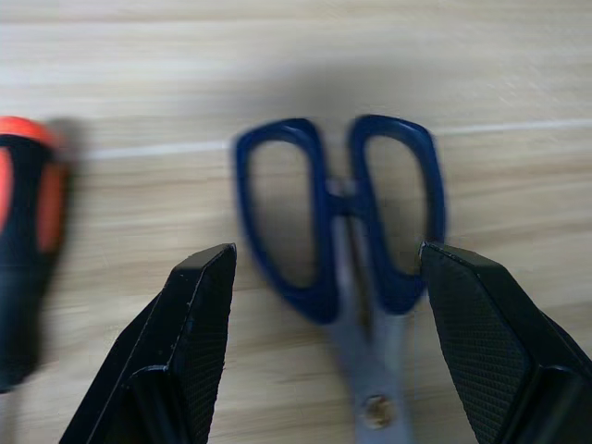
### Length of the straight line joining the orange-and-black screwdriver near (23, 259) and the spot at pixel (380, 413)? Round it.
Roughly 13 centimetres

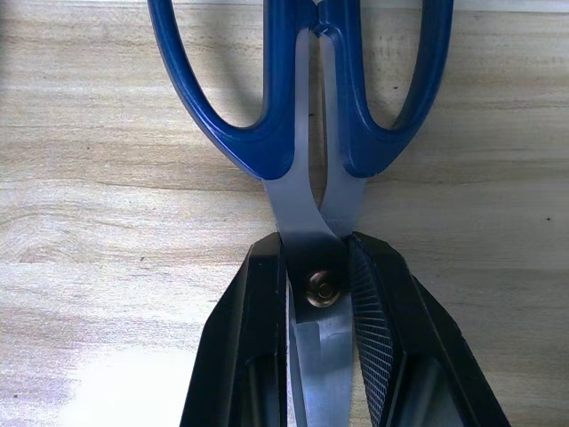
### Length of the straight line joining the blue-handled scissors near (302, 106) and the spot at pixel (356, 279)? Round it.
Roughly 4 centimetres

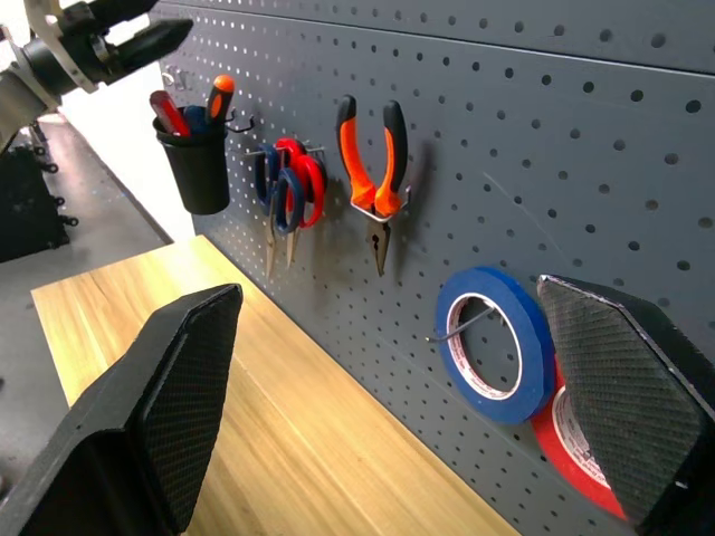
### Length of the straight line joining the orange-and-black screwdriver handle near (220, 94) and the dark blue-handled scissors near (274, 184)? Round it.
Roughly 12 centimetres

